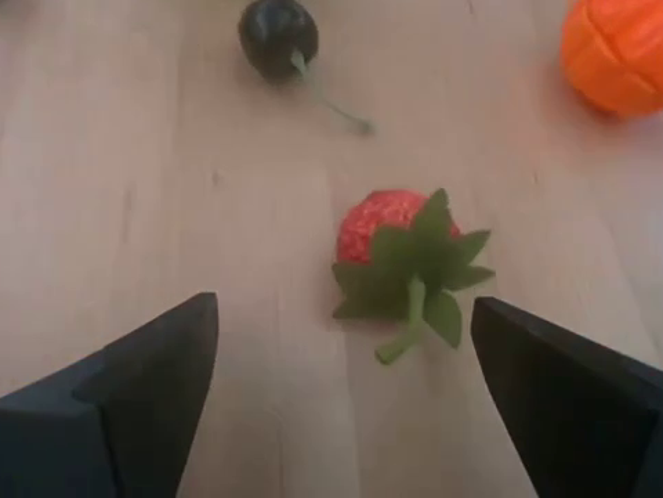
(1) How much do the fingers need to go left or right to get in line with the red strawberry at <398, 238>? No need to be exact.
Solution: 1 centimeter right
